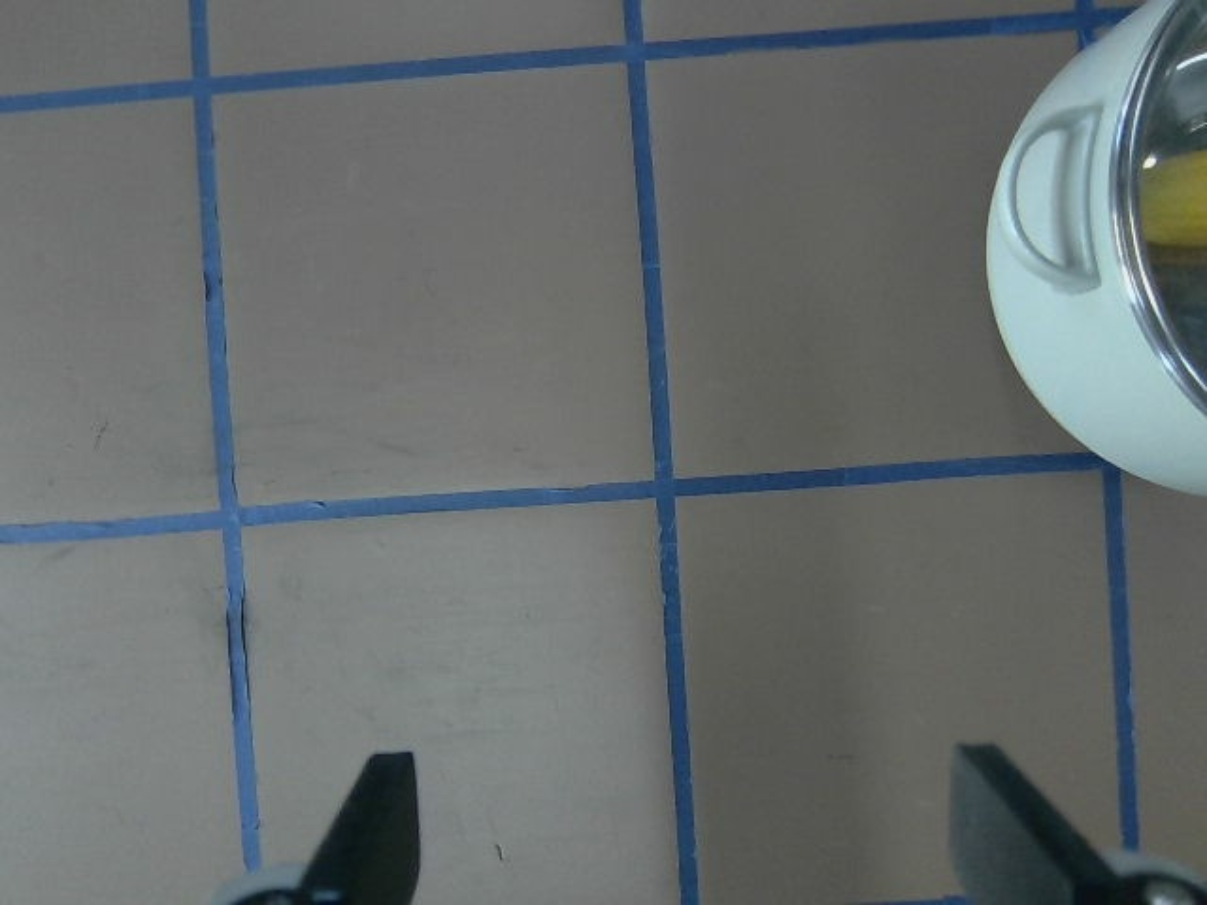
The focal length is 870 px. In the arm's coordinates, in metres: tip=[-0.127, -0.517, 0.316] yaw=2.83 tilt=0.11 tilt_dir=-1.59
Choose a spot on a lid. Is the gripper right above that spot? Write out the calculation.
Lid: pixel (1175, 244)
Spot straight below the gripper: (651, 564)
Offset right in the picture ~ 0.243 m
Offset up in the picture ~ 0.154 m
Picture right, in the arm's axes = (cos(yaw), sin(yaw)) = (cos(2.83), sin(2.83)) = (-0.952, 0.307)
Picture up, in the arm's axes = (-sin(yaw), cos(yaw)) = (-0.307, -0.952)
Move = offset right * picture right + offset up * picture up = 0.243 * (-0.952, 0.307) + 0.154 * (-0.307, -0.952) = (-0.279, -0.072) m
Target = tip + move = (-0.127, -0.517) + (-0.279, -0.072) = (-0.406, -0.589) m
Distance to move = sqrt((-0.279)**2 + (-0.072)**2) = 0.288 m
Lined up (within 0.02 m)? 0.288 >= 0.02, so no
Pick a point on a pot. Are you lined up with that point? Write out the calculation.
Pot: pixel (1096, 255)
Spot straight below the gripper: (651, 564)
Offset right in the picture ~ 0.176 m
Offset up in the picture ~ 0.136 m
Picture right, in the arm's axes = (cos(yaw), sin(yaw)) = (cos(2.83), sin(2.83)) = (-0.952, 0.307)
Picture up, in the arm's axes = (-sin(yaw), cos(yaw)) = (-0.307, -0.952)
Move = offset right * picture right + offset up * picture up = 0.176 * (-0.952, 0.307) + 0.136 * (-0.307, -0.952) = (-0.209, -0.075) m
Target = tip + move = (-0.127, -0.517) + (-0.209, -0.075) = (-0.336, -0.592) m
Distance to move = sqrt((-0.209)**2 + (-0.075)**2) = 0.222 m
Lined up (within 0.02 m)? 0.222 >= 0.02, so no
